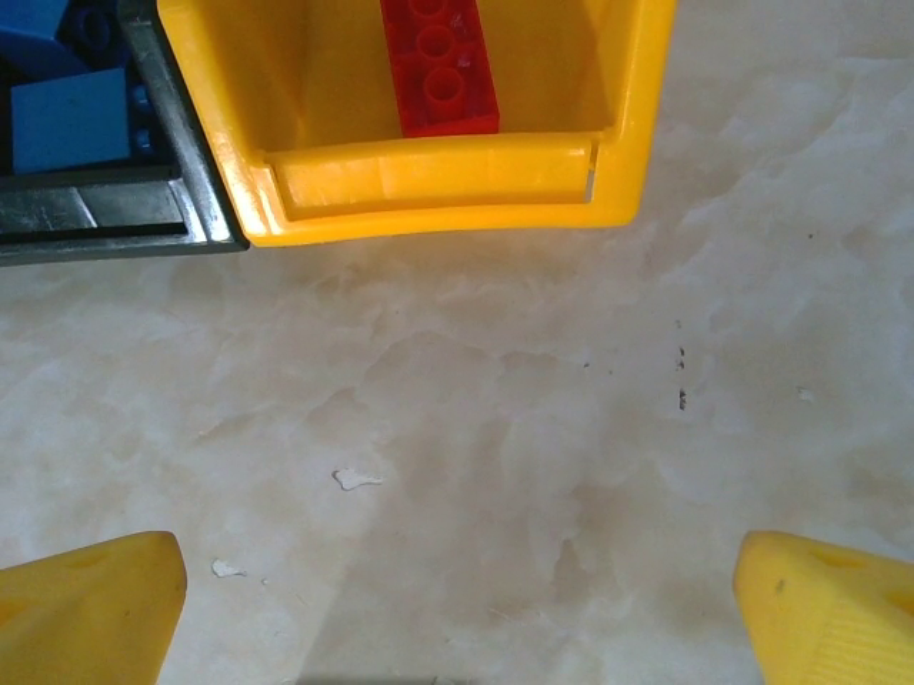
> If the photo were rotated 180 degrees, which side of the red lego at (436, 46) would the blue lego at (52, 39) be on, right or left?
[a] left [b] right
b
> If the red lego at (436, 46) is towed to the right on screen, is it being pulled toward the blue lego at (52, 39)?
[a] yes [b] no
b
